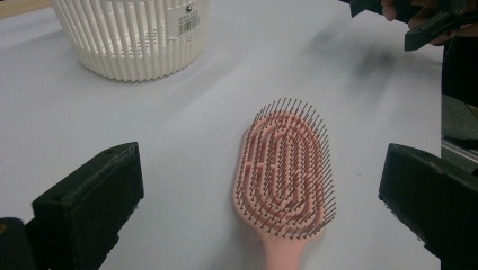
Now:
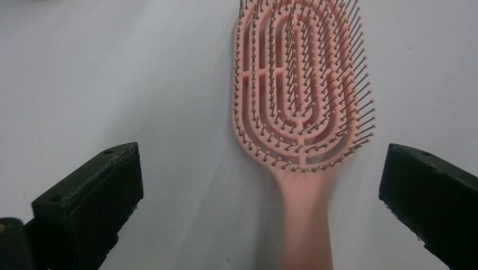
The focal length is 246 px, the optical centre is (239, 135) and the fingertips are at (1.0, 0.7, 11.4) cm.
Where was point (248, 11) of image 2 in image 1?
[258, 125]
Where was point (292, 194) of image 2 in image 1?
[273, 253]
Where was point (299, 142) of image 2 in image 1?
[281, 216]
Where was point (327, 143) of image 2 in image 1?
[302, 221]
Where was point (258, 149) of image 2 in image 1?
[251, 215]
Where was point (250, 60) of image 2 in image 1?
[254, 155]
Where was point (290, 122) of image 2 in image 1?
[276, 201]
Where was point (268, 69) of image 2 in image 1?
[265, 163]
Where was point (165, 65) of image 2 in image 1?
[189, 144]
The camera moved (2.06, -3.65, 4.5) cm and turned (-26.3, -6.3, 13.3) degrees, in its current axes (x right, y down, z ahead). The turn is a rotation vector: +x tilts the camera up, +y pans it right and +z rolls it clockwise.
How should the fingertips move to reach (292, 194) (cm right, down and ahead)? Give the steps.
Match in image 1: (273, 253)
Lens distortion: small
With the camera's turn undone = (273, 253) rotated by (26.3, 6.3, -13.3) degrees = (309, 121)
Disparity in y = 121 - 194 = -73 px
Pixels from centre = 121 - 135 = -14 px
Depth = (focal length × move down - pixels from centre × move ahead) / disparity = (246 × (-3.65) - (-14) × 4.5) / (-73) = (-897.9 - (-63)) / (-73) = -834.9 / (-73) = 11.4 cm
Right of the camera = (x - centre x) × depth / focal length = (292 - 239) × 11.4 / 246 = 2.5 cm
Down from the camera = (y - centre y) × depth / focal length = (194 - 135) × 11.4 / 246 = 2.7 cm
From the fingertips = (right, down, depth) - fingertips = (2.5, 2.7, 11.4) - (1.0, 0.7, 11.4) = (1.5, 2.0, 0.0) cm
Between the fingers? no
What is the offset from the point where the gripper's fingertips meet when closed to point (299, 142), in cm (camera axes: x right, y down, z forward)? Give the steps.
Match in image 1: (281, 216)
Lens distortion: small
With the camera's turn undone = (281, 216) rotated by (26.3, 6.3, -13.3) degrees = (312, 87)
Disparity in y = 87 - 142 = -55 px
Pixels from centre = 87 - 135 = -48 px
Depth = (focal length × move down - pixels from centre × move ahead) / disparity = (246 × (-3.65) - (-48) × 4.5) / (-55) = (-897.9 - (-216)) / (-55) = -681.9 / (-55) = 12.4 cm
Right of the camera = (x - centre x) × depth / focal length = (299 - 239) × 12.4 / 246 = 3.0 cm
Down from the camera = (y - centre y) × depth / focal length = (142 - 135) × 12.4 / 246 = 0.4 cm
From the fingertips = (right, down, depth) - fingertips = (3.0, 0.4, 12.4) - (1.0, 0.7, 11.4) = (2.0, -0.3, 1.0) cm
Between the fingers? maybe
